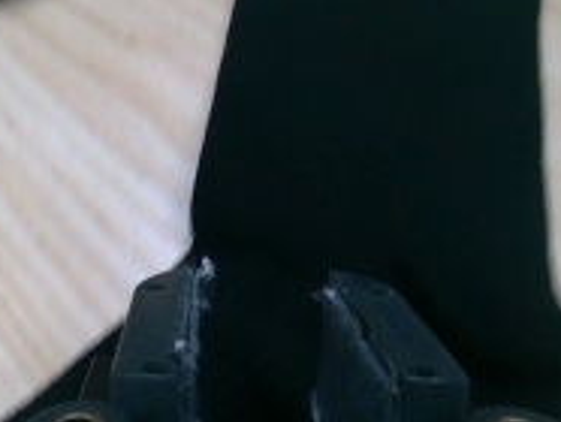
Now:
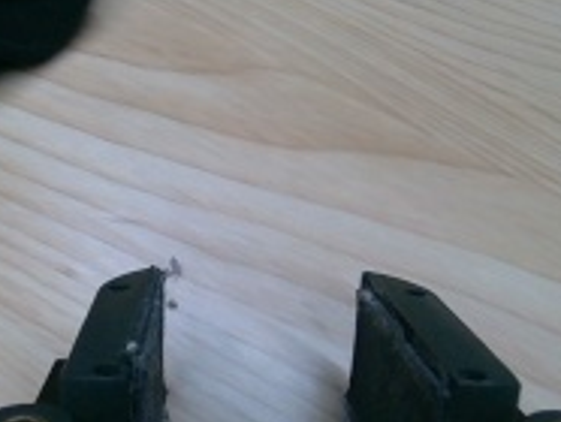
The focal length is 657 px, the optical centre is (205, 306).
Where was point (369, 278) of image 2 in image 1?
on the gripper
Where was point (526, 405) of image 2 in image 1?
on the gripper
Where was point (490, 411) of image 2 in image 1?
on the gripper
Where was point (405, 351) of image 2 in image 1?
on the gripper
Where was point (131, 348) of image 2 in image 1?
on the gripper
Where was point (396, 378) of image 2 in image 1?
on the gripper
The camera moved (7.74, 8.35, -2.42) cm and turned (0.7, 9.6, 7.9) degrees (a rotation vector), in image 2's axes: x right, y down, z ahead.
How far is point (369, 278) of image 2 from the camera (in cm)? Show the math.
Match in image 1: it moves with the camera, so can't triangulate
Depth: about 9.4 cm
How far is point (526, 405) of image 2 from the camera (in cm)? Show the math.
Match in image 1: it moves with the camera, so can't triangulate
Depth: about 10.9 cm
